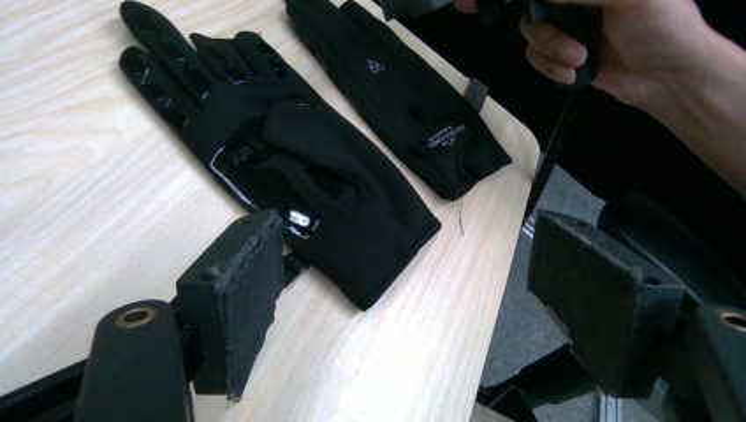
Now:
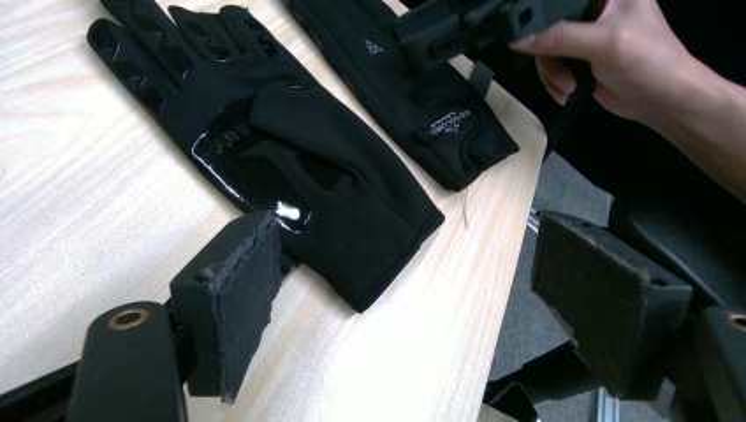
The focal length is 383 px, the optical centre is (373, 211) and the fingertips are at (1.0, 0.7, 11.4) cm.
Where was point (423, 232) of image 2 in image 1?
[421, 238]
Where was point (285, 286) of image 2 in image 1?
[295, 287]
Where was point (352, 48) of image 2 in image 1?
[355, 68]
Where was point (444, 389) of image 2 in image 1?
[441, 382]
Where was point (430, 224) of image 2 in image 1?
[428, 230]
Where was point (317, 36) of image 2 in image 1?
[323, 57]
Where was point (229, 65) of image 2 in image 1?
[244, 86]
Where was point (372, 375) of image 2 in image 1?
[374, 368]
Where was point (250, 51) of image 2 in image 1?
[263, 73]
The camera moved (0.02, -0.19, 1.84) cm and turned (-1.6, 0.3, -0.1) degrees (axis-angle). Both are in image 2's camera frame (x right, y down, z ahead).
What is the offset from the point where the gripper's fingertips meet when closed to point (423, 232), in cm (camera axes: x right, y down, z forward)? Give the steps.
Same point in image 1: (421, 238)
Lens distortion: small
With the camera's turn undone = (421, 238) rotated by (1.6, -0.3, 0.1) degrees = (419, 227)
Shift in y = 227 - 232 = -5 px, too small to triangulate
Depth: about 20.6 cm
Right of the camera = (x - centre x) * depth / focal length = (423 - 373) * 20.6 / 383 = 2.7 cm
Down from the camera = (y - centre y) * depth / focal length = (232 - 211) * 20.6 / 383 = 1.1 cm
Offset = (right, down, depth) - fingertips = (2.7, 1.1, 20.6) - (1.0, 0.7, 11.4) = (1.7, 0.4, 9.2) cm
Would the fingertips close on that exact spot? no
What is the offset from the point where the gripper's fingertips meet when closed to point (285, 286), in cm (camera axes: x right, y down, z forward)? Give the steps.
Same point in image 1: (295, 287)
Lens distortion: small, but there's too little parallax to triangulate reliably
Depth: about 17.5 cm
Right of the camera = (x - centre x) * depth / focal length = (285 - 373) * 17.5 / 383 = -4.0 cm
Down from the camera = (y - centre y) * depth / focal length = (286 - 211) * 17.5 / 383 = 3.4 cm
Offset = (right, down, depth) - fingertips = (-4.0, 3.4, 17.5) - (1.0, 0.7, 11.4) = (-5.0, 2.7, 6.1) cm
Would the fingertips close on that exact spot? no
